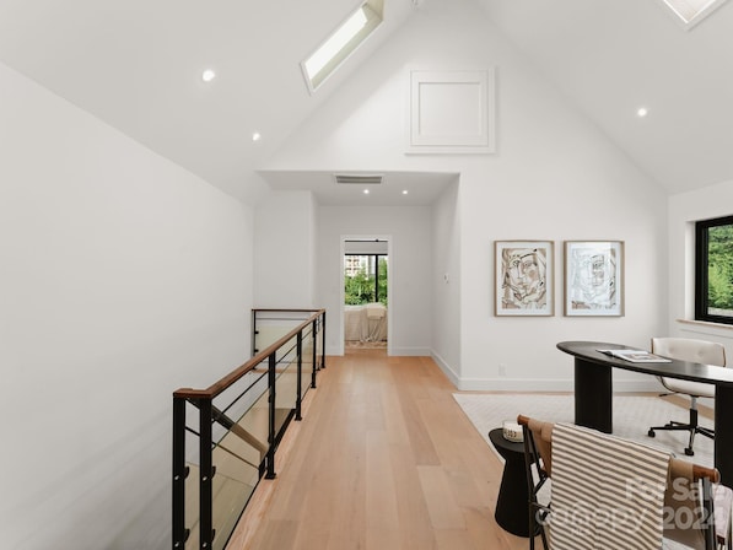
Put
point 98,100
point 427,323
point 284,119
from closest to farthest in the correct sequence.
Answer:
point 98,100 < point 284,119 < point 427,323

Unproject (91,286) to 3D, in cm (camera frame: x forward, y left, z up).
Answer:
(231, 171, -7)

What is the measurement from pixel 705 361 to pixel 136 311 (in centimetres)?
481

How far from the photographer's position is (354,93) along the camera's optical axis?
4717 millimetres

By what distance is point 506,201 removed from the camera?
15.6 ft

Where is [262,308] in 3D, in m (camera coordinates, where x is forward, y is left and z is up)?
(5.45, 1.52, -0.49)

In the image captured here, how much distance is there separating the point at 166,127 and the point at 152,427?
92.5 inches

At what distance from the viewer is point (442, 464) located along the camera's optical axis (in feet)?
9.27

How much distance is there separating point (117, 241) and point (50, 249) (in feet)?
1.86

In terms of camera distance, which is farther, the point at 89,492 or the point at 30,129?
the point at 89,492

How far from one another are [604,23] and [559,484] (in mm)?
4229

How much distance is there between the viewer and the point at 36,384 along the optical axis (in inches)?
74.6

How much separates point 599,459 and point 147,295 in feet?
9.94

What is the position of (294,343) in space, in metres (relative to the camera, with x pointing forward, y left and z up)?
(4.35, 0.84, -0.79)

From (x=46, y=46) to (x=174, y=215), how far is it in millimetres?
1672

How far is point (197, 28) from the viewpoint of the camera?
2.44 metres

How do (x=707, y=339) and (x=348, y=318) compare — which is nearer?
(x=707, y=339)

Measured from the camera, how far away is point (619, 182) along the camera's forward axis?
480cm

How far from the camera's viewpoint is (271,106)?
386 centimetres

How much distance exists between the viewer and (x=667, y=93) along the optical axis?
374cm

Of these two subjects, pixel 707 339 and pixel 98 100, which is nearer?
pixel 98 100

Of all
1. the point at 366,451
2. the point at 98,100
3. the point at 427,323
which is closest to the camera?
the point at 98,100

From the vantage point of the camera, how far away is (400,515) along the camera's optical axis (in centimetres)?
223
